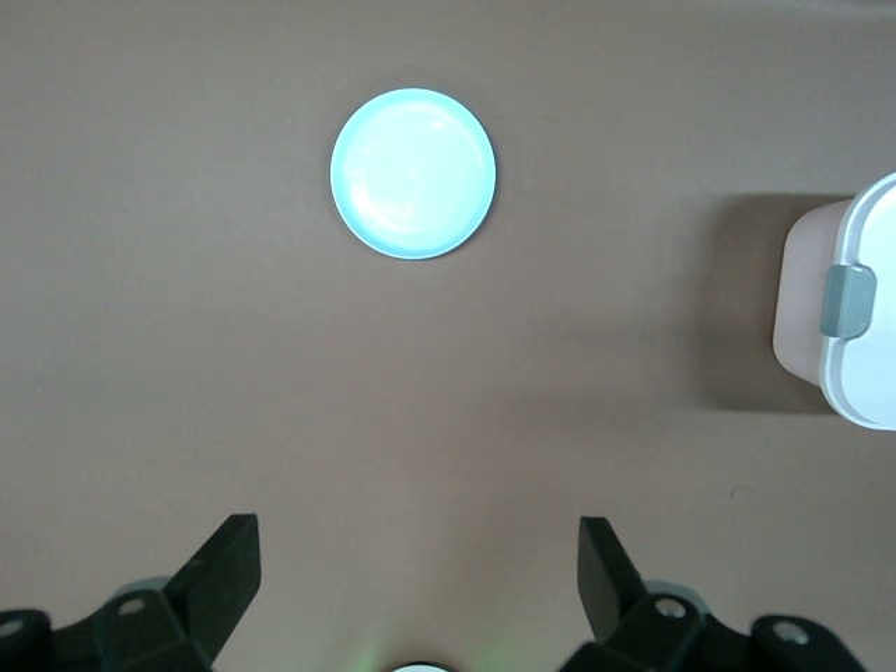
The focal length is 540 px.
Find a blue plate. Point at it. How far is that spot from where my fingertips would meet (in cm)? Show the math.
Where the fingertips would meet: at (418, 547), depth ≈ 16.4 cm
Blue plate: at (412, 168), depth ≈ 61.6 cm
Forward = object depth − fingertip depth = 61.6 − 16.4 = 45.2 cm
Right of the fingertips ≈ -3.5 cm
Down from the fingertips ≈ -25.9 cm
Distance = √(forward² + right² + down²) = √(45.2² + (-3.5)² + (-25.9)²) = 52.2 cm
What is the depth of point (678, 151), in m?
0.61
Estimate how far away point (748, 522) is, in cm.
68.1
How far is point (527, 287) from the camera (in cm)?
64.1
